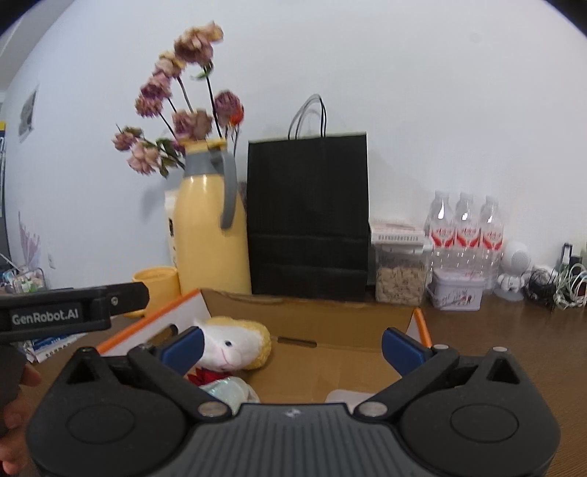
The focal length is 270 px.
Q1. Given 60 centimeters, is the point at <70, 211> nearer the camera than that?
A1. nope

Q2. Which one is closer up, the red rose at <206, 376> or the shimmery plastic bag at <228, 391>?
A2. shimmery plastic bag

Q3. the depth at the point at <436, 341>, in cm? Just the number.
A3. 36.6

Q4. Find the distance between the point at <221, 79> and the camera. I need it in cm. Just the number.
A4. 60.0

Q5. Determine the distance from the red rose at <206, 376> to the shimmery plastic bag at <228, 391>. I need it in cm. Just the number.
A5. 5.9

